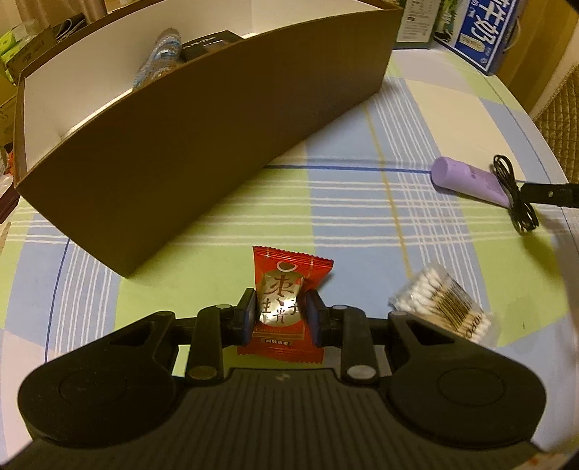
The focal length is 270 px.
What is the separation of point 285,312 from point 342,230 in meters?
0.091

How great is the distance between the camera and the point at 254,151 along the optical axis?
19.9cm

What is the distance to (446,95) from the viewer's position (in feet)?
1.011

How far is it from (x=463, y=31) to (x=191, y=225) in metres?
0.614

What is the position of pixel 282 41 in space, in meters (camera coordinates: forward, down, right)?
(0.133, -0.116, -0.003)

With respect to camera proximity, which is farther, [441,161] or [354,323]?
[441,161]

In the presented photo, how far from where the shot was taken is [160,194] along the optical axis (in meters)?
0.152

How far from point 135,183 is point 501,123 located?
46.9 centimetres

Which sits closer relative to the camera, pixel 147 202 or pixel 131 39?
pixel 147 202

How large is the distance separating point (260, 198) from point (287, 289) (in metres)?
0.095

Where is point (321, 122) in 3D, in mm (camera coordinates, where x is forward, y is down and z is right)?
(243, -108, 31)

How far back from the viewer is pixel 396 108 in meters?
0.279

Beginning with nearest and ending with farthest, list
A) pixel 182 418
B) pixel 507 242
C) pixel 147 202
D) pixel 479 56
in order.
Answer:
pixel 182 418, pixel 147 202, pixel 507 242, pixel 479 56

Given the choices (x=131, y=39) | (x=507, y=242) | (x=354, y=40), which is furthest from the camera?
(x=131, y=39)

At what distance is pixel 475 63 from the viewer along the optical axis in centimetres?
37.3

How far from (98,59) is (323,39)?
0.270 m

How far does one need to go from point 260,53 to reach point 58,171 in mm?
123

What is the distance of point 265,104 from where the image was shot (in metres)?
0.168

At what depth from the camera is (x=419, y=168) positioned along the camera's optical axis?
0.238 m

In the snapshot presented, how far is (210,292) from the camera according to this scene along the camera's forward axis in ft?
0.583

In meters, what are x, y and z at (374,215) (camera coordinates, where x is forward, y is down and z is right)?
(0.213, -0.015, 0.069)

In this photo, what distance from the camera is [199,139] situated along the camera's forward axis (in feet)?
0.481

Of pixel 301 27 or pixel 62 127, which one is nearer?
pixel 301 27
